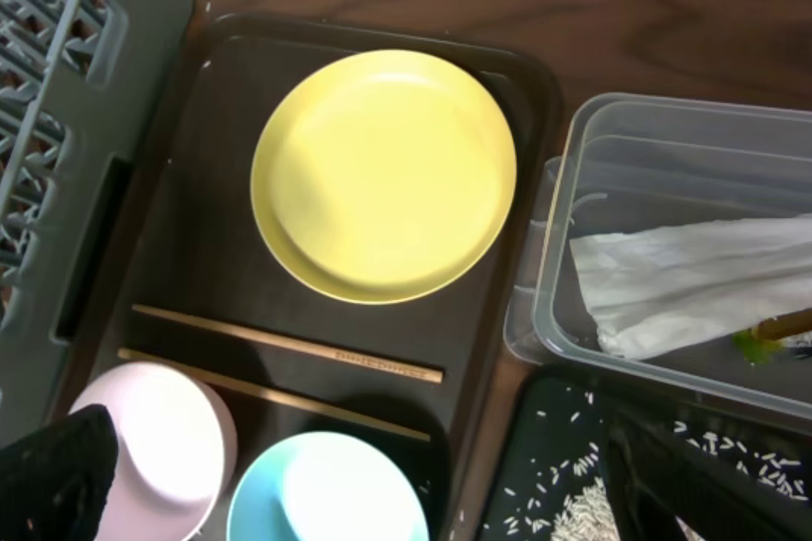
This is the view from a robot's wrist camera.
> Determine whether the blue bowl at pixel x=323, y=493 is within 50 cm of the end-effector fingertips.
yes
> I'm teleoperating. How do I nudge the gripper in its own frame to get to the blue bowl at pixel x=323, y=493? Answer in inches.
left: 0.8 in; down: 7.6 in; forward: 6.2 in
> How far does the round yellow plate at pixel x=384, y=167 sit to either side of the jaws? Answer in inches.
right: 0.9 in
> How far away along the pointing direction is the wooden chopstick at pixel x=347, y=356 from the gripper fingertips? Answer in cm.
21.5 cm
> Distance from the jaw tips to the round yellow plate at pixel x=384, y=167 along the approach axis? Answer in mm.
288 mm
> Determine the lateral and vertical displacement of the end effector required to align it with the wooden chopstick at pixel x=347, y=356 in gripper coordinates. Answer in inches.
left: 0.2 in; down: 4.9 in
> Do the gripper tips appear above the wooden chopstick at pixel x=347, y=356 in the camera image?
no
